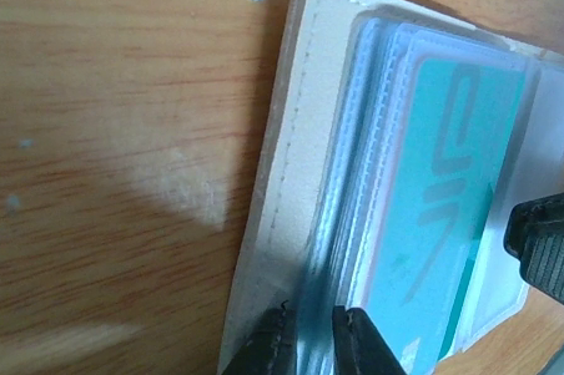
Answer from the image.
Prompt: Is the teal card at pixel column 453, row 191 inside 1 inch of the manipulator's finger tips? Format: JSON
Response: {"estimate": false}

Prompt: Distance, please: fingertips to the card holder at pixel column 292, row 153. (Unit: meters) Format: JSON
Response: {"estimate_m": 0.038}

